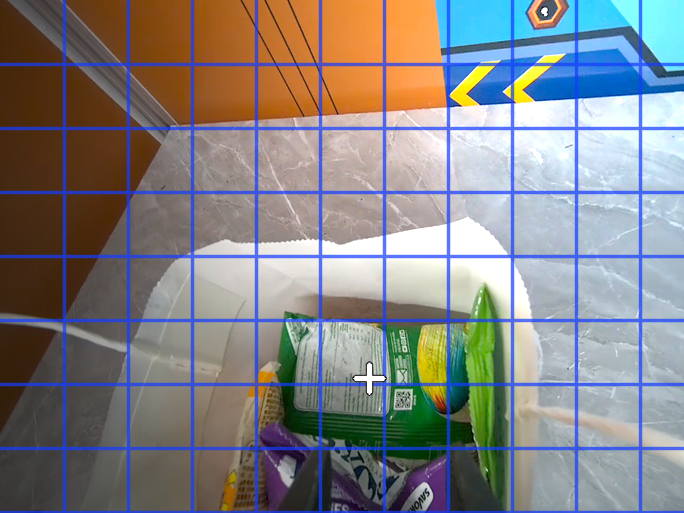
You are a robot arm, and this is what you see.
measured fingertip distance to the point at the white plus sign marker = 5 inches
